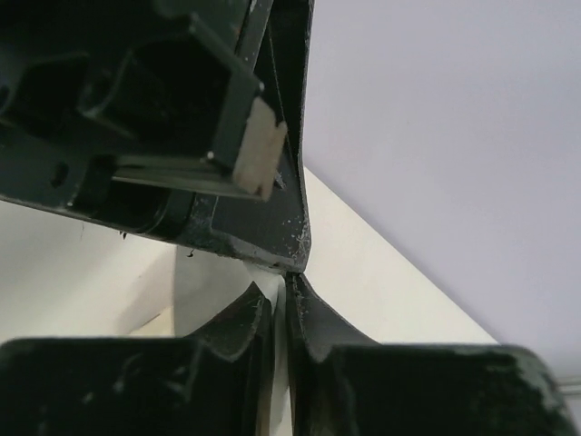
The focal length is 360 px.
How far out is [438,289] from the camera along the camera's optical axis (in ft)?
2.313

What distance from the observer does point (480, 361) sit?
0.106 ft

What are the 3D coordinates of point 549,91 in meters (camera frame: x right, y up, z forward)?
(0.316, 0.158, 0.429)

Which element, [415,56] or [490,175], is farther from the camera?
[490,175]

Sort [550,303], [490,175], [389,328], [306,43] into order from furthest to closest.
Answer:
1. [550,303]
2. [389,328]
3. [490,175]
4. [306,43]

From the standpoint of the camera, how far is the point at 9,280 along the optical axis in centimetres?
33.5

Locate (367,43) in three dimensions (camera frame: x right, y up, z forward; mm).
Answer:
(104, 241, 480)

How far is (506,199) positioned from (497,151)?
85mm

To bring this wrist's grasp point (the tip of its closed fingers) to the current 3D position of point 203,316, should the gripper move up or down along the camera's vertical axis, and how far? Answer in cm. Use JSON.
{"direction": "down", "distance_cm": 9.4}

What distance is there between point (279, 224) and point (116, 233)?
36.6cm

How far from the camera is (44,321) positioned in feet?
1.105

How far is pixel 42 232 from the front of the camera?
36.8 cm

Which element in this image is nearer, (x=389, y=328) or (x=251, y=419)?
(x=251, y=419)

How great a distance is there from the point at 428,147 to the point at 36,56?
1.829 feet

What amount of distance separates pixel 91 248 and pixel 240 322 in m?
0.368

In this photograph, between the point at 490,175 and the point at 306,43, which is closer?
the point at 306,43

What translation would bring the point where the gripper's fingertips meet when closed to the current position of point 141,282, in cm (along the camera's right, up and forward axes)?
(-16.5, -5.0, 25.2)

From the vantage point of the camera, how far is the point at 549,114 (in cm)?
44.5

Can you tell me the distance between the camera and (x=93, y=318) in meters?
0.360

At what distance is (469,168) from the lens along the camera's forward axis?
1.743ft

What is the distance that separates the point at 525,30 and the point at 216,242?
19.22 inches

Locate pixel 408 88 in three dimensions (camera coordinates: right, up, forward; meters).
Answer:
(0.165, 0.186, 0.496)

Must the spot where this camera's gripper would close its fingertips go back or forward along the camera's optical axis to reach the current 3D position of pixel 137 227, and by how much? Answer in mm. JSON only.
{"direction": "back", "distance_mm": 95}

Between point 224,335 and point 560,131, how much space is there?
1.773 ft

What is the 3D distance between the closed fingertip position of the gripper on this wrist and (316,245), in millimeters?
429

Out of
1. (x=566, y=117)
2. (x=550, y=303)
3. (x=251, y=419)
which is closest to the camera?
(x=251, y=419)

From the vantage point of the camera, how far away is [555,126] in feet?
1.480
